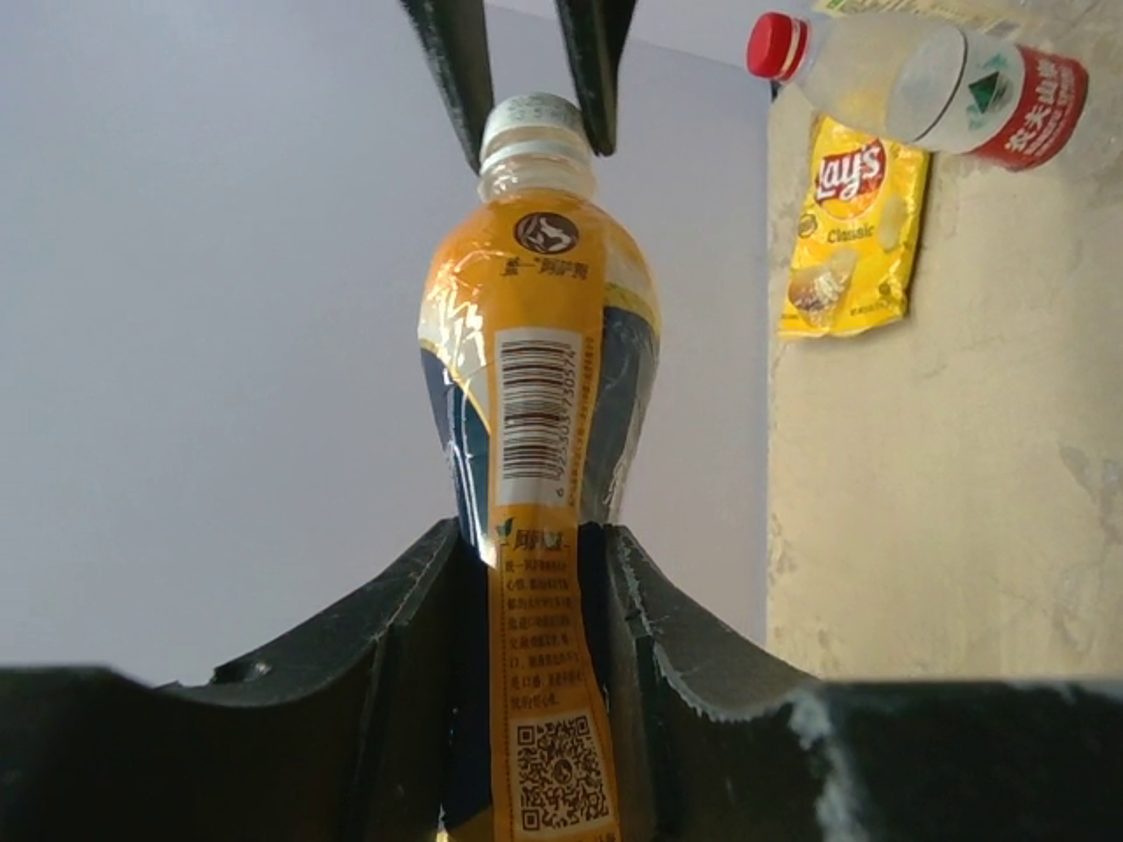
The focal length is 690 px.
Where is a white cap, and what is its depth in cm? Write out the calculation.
Pixel: (532, 109)
Edges: (485, 134), (581, 126)
Span in the image = sqrt((581 - 485)^2 + (134 - 126)^2) = 96 px
Real span: about 2.5 cm
Depth = focal length * real span / span in the image = 690 * 2.5 / 96 = 18.0 cm
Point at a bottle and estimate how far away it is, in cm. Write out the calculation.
Pixel: (937, 86)
Edges: (753, 33), (1077, 126)
Span in the image = sqrt((1077 - 753)^2 + (126 - 33)^2) = 337 px
Real span: about 19.2 cm
Depth = focal length * real span / span in the image = 690 * 19.2 / 337 = 39.3 cm
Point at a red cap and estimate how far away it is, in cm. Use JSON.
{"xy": [778, 42], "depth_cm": 35.9}
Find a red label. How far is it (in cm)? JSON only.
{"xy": [1043, 121], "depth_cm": 37.8}
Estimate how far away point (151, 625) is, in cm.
59.0
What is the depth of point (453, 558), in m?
0.121
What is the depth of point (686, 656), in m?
0.079
